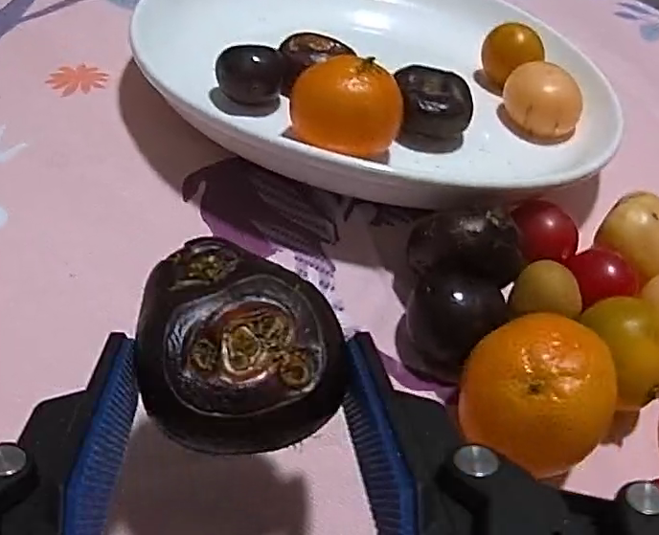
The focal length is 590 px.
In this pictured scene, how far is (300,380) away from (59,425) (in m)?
0.043

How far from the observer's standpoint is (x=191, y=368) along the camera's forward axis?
105mm

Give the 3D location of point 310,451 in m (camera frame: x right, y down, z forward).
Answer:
(-0.004, 0.053, 0.164)

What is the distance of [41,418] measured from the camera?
0.087m

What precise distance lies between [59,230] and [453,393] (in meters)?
0.151

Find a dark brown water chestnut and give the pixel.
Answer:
(240,345)

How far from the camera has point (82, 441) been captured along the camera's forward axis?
82 millimetres

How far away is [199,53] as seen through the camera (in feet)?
0.940

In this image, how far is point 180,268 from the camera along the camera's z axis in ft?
0.389

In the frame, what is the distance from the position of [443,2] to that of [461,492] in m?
0.361

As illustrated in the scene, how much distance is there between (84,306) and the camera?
183 mm

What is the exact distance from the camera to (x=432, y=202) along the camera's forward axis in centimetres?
20.9

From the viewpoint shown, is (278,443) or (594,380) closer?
(278,443)

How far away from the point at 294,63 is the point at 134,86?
0.271 ft

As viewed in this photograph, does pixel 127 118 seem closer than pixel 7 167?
No

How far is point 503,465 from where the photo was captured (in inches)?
3.23

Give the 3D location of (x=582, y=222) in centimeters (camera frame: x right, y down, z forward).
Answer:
(11.9, -1.8, 25.8)

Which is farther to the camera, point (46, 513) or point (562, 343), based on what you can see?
point (562, 343)
